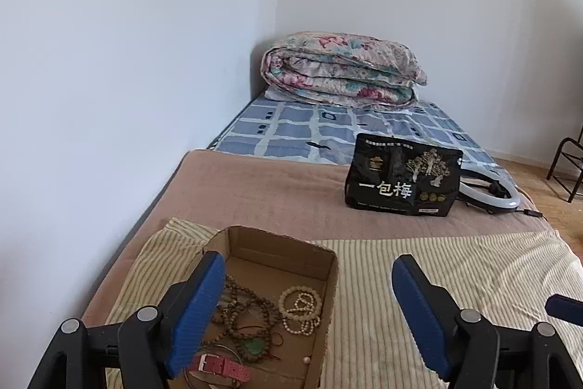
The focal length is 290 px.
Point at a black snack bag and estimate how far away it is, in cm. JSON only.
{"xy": [396, 176], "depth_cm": 55.1}
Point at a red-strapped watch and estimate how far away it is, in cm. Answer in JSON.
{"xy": [205, 362], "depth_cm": 22.5}
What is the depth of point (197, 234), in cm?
45.5
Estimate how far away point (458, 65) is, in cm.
152.6
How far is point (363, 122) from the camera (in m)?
1.10
